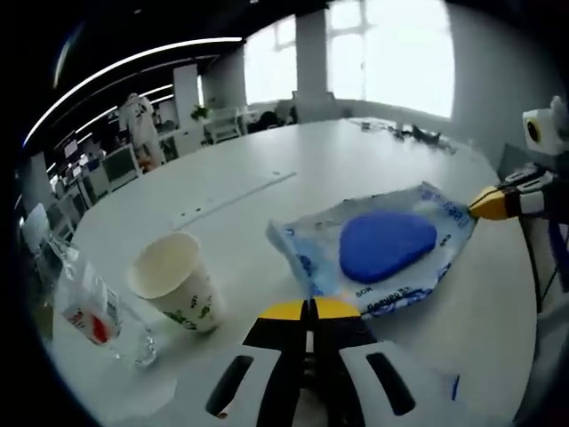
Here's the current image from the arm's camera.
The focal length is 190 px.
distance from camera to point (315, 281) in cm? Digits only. 14.1
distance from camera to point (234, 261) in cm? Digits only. 22.2
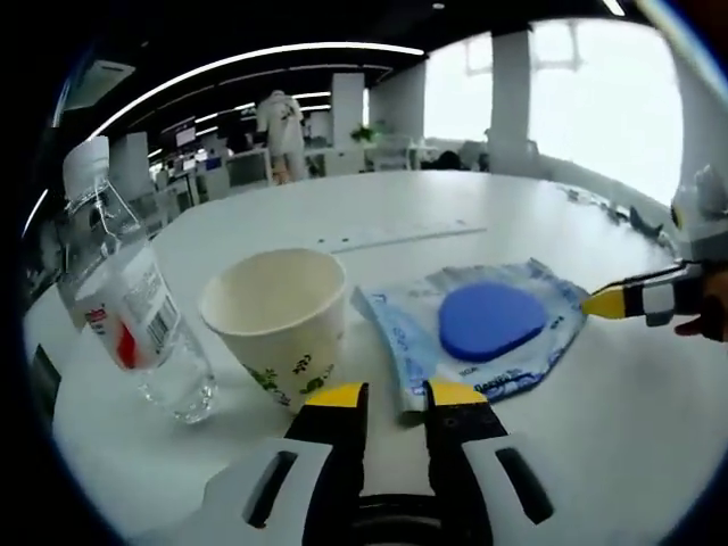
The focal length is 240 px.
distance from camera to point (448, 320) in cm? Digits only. 18.0
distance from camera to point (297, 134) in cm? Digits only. 195.7
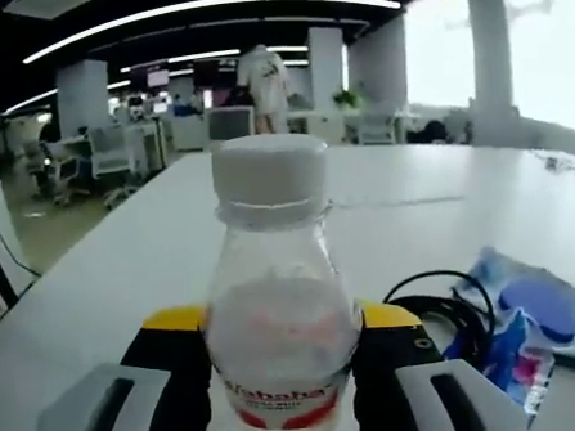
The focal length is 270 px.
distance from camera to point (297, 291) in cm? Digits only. 7.4
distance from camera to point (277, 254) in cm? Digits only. 7.2
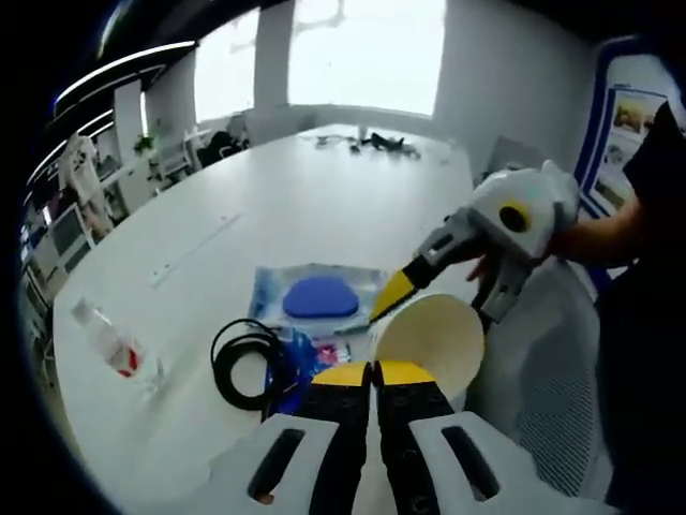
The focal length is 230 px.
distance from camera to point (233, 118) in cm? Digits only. 201.4
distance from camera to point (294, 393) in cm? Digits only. 21.5
